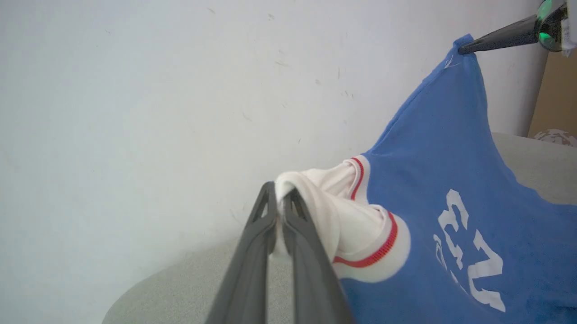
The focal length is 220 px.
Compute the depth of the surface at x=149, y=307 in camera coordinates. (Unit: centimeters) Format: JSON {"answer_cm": 36.8}
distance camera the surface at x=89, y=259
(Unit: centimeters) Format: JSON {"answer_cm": 56.9}
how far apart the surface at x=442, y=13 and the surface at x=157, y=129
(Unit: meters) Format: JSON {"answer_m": 0.849}
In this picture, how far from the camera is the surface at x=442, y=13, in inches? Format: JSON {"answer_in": 24.5}
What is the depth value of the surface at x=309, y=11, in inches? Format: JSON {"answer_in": 20.4}
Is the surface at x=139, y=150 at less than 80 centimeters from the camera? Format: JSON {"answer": true}
